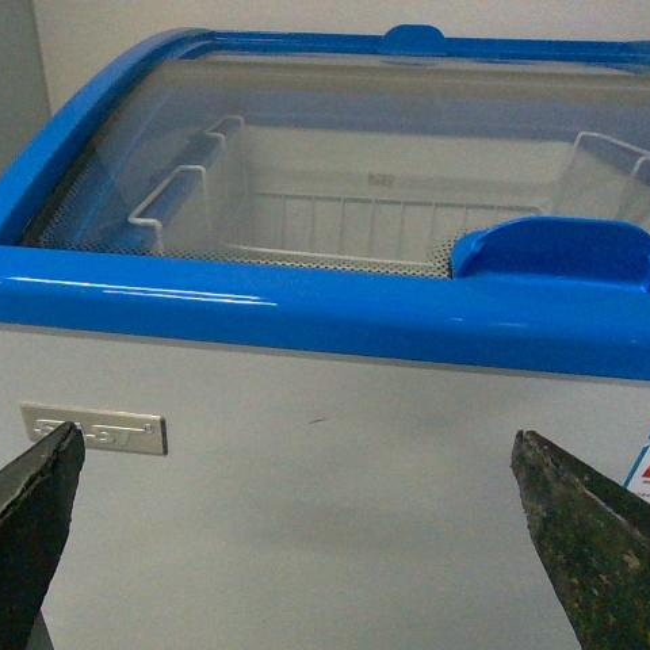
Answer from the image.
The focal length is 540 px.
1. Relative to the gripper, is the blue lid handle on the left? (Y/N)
N.
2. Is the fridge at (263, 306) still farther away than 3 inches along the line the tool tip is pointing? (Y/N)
Y.
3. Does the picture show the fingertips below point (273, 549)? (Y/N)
N.
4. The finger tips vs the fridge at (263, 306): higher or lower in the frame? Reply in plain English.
The finger tips are lower in the frame.
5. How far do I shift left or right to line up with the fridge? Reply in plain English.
Estimate: 0.1 inches to the left.
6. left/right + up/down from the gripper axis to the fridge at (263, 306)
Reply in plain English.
It's 0.1 inches to the left and 1.1 inches down in the gripper's frame.
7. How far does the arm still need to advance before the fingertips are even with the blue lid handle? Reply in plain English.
Approx. 5.2 inches.
